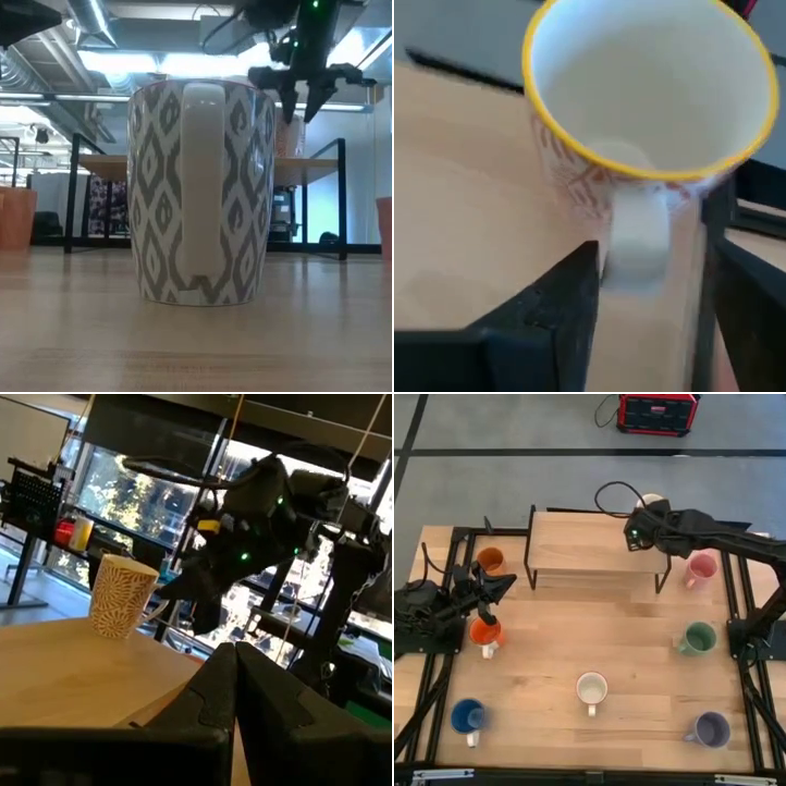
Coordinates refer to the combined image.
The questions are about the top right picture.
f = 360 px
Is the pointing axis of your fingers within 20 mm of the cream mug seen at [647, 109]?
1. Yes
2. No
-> 2. No
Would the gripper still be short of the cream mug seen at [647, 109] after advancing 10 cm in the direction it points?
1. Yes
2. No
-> 2. No
